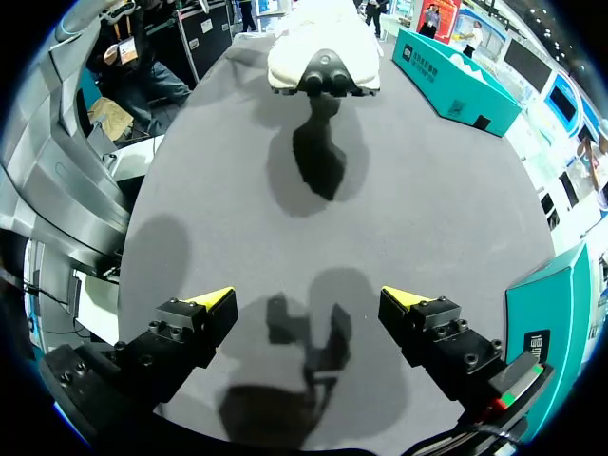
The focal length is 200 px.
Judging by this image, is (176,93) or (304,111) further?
(176,93)

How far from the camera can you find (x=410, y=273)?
217mm

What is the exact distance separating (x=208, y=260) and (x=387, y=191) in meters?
0.252

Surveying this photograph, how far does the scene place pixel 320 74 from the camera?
0.096 meters

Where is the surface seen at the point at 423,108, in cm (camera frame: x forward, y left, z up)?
(36.7, -27.1, 25.9)

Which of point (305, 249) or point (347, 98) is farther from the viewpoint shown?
point (347, 98)

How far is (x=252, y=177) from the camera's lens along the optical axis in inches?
10.69

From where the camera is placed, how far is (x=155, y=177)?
27.5cm

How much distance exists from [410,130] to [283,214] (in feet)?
0.954

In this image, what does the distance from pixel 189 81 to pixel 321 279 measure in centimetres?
226.3

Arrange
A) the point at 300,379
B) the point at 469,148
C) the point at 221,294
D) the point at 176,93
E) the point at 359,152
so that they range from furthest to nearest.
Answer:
the point at 176,93 > the point at 469,148 > the point at 359,152 > the point at 300,379 > the point at 221,294

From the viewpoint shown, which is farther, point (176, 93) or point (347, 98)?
point (176, 93)

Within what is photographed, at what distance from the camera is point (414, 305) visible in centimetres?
7.0

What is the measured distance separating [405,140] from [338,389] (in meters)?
0.388

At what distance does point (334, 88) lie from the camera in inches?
3.95

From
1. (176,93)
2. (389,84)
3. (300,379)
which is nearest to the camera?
(300,379)

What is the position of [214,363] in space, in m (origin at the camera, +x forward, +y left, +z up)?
(0.168, 0.108, -0.166)

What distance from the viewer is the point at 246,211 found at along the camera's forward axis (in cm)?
24.9

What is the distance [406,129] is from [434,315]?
1.196 ft

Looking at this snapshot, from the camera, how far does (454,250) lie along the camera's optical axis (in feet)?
0.746

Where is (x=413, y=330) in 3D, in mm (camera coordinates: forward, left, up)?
(65, -43, -45)

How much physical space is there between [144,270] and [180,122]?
314 mm

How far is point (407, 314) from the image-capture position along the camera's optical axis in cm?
7.2
